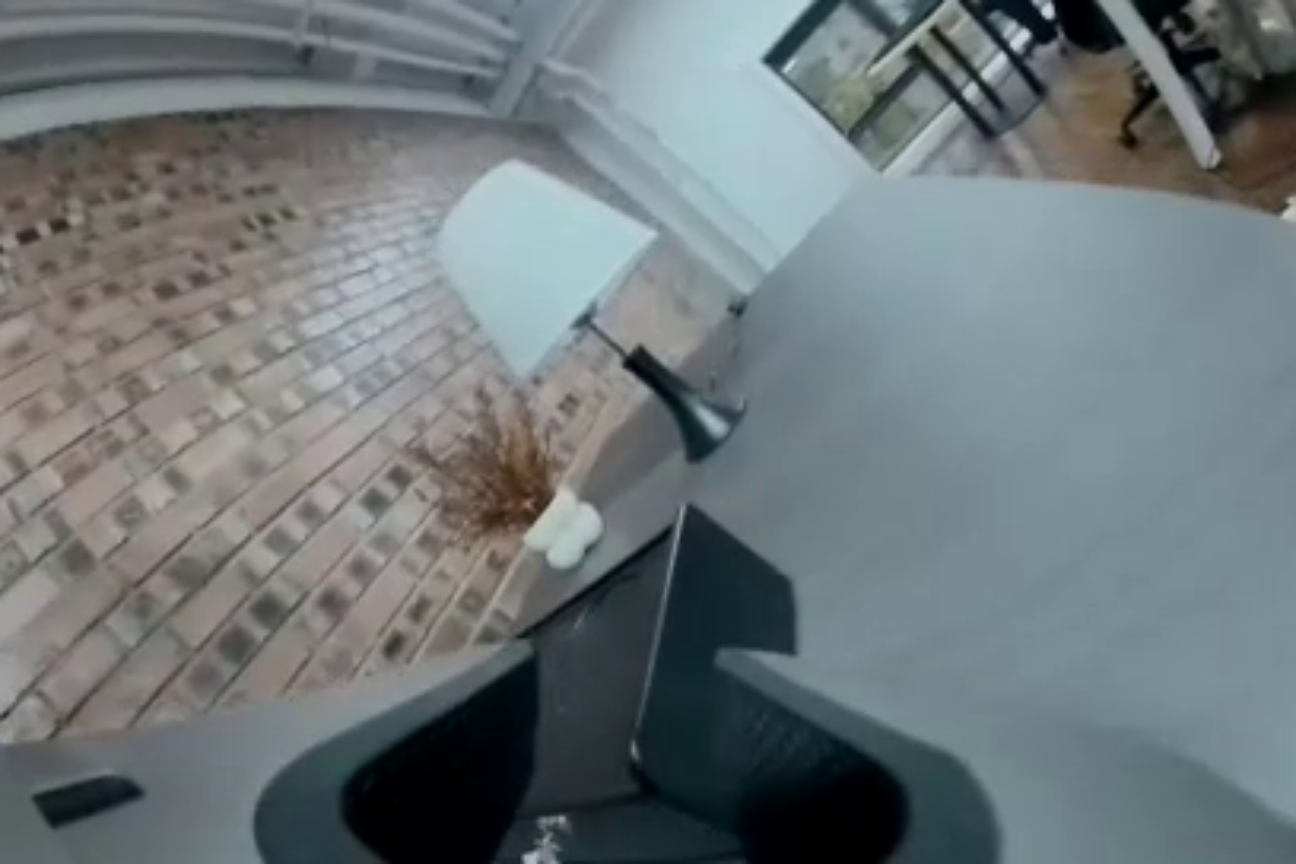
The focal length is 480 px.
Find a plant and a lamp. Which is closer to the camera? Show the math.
Plant: at (500, 481), depth ≈ 60.7 cm
Lamp: at (528, 249), depth ≈ 43.0 cm
Depths: 43.0 < 60.7
Closer to the camera: lamp
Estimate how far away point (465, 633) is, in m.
0.75
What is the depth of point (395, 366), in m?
1.01
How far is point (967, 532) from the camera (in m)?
0.18
